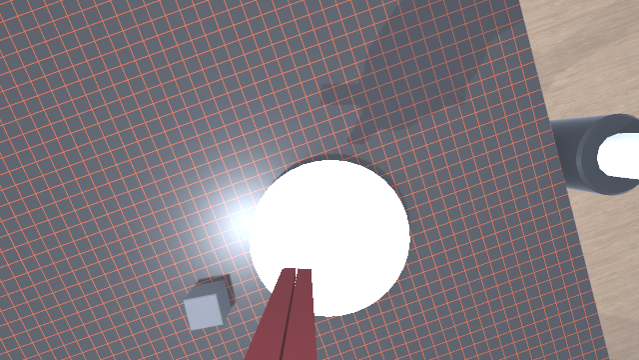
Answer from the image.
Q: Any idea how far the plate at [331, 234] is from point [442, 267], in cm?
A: 13.9
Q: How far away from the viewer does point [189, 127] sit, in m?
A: 0.339
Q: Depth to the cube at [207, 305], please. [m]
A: 0.327
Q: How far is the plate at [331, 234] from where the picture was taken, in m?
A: 0.355
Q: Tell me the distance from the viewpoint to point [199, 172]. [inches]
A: 13.6
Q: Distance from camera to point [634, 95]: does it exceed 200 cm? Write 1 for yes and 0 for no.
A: 0
